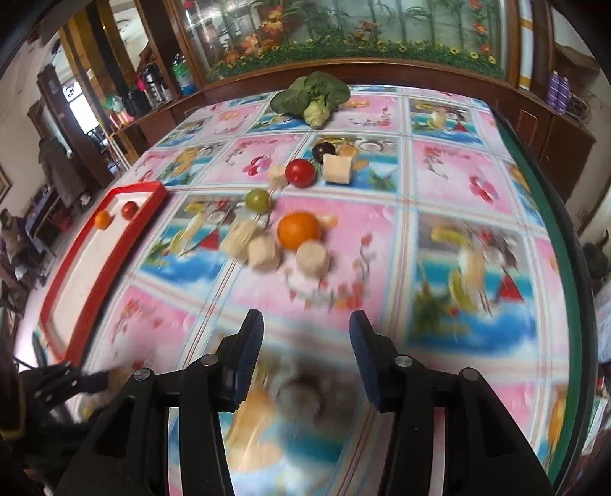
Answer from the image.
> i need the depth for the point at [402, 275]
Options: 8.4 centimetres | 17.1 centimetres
17.1 centimetres
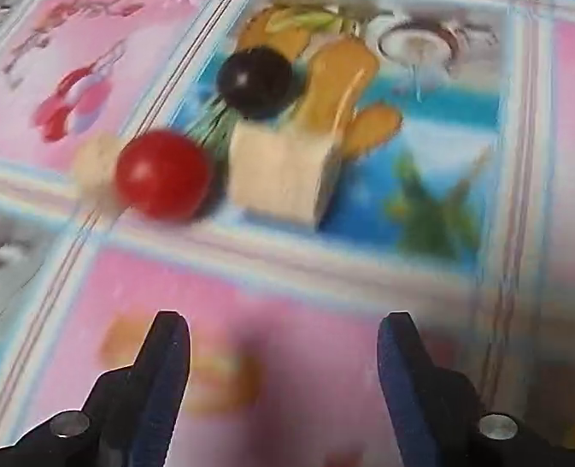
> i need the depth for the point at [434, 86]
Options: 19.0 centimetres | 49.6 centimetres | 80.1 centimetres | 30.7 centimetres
19.0 centimetres
